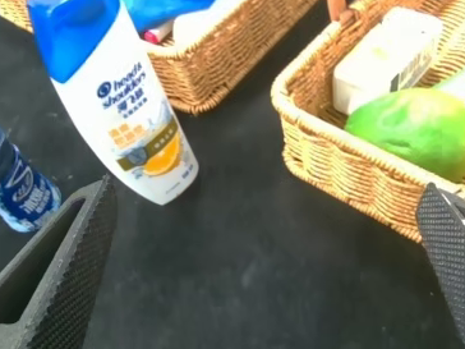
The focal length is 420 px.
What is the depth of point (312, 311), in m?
0.260
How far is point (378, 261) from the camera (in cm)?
26.7
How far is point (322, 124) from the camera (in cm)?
24.6
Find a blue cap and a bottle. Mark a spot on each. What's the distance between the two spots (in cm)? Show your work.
Blue cap: pixel (73, 5), depth ≈ 20.2 cm
Bottle: pixel (90, 44), depth ≈ 21.7 cm
Offset across the image ≈ 1.3 cm
Depth offset = 21.7 - 20.2 = 1.5 cm
Total distance = sqrt(offset across the image^2 + depth offset^2) = sqrt(1.3^2 + 1.5^2) = 2.0 cm
